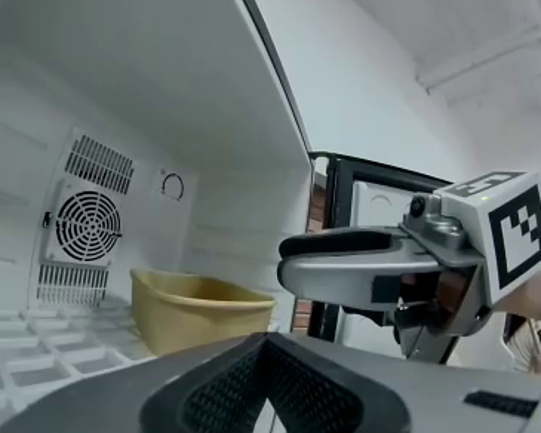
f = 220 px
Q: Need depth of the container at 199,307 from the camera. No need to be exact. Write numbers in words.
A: fourteen centimetres
